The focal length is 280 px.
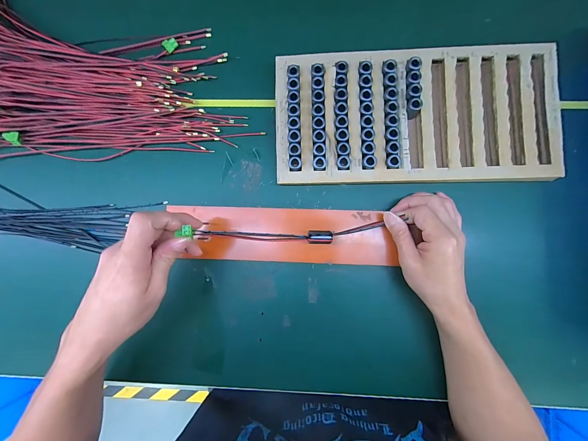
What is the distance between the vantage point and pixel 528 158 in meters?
0.341

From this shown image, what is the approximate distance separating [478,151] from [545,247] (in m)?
0.152

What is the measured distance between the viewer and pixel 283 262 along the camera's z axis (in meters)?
0.377

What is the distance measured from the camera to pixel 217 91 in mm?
393

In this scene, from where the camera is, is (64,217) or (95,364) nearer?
(95,364)

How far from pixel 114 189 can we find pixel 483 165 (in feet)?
1.637

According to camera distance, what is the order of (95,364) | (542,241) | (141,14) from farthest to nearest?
(141,14) > (542,241) > (95,364)

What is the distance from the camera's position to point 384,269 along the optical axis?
364mm

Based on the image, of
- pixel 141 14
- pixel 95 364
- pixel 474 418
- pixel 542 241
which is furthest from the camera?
pixel 141 14

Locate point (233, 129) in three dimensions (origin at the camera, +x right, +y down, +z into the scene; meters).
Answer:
(-0.086, -0.128, 0.389)

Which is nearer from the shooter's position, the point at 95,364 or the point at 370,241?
the point at 95,364

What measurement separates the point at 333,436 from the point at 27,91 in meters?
0.576

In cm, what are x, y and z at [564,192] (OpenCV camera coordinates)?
(34.7, -3.6, 35.4)

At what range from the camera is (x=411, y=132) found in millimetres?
373

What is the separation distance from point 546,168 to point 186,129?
1.533 ft

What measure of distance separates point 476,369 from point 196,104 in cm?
47.7

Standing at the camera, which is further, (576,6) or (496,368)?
(576,6)

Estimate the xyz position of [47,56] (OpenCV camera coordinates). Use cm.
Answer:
(-34.2, -22.7, 38.1)

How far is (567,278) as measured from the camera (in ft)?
1.153

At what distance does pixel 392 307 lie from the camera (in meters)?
0.367

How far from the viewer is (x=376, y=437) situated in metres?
0.287

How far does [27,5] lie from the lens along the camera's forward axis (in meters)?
0.409

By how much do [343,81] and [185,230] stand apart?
267 millimetres
